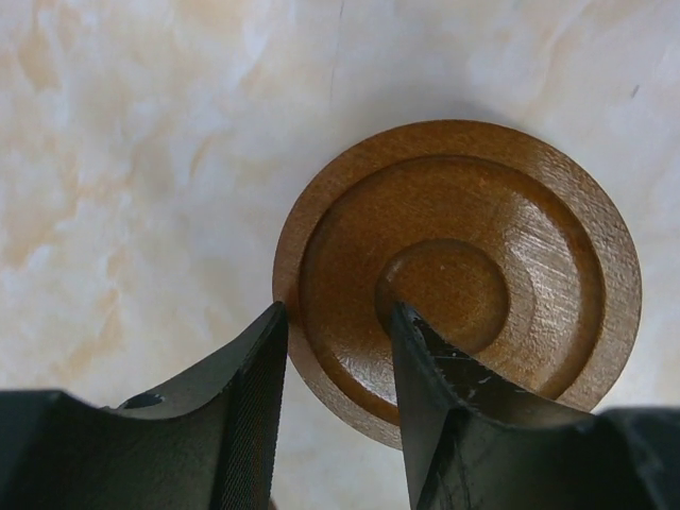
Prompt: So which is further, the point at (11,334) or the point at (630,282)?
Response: the point at (11,334)

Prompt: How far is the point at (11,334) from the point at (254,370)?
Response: 16.9 cm

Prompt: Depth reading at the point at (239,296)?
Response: 16.9 cm

